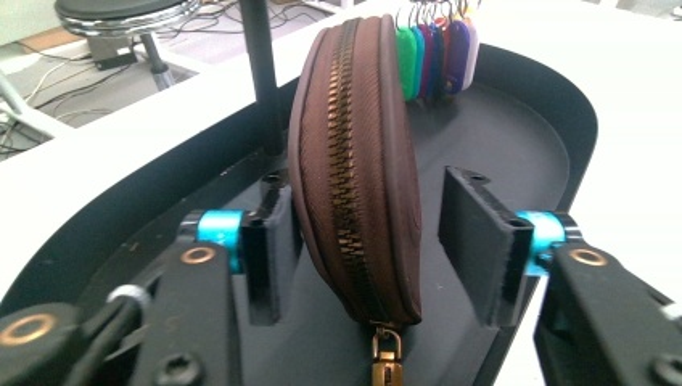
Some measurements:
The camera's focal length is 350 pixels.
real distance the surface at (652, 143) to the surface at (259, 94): 23.0 cm
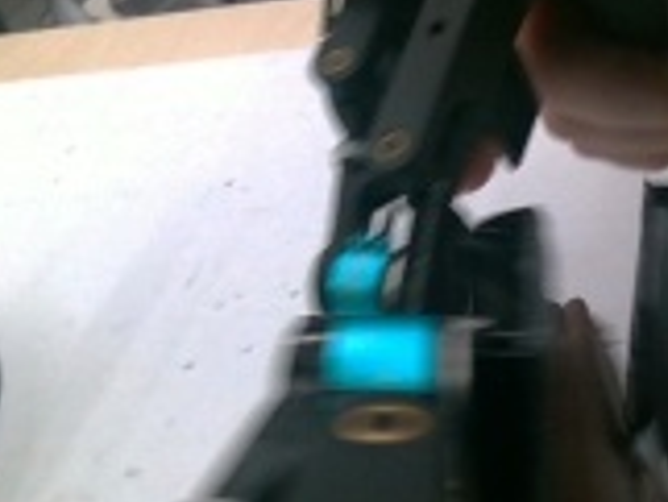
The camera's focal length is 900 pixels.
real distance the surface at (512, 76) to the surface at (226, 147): 24.8 cm
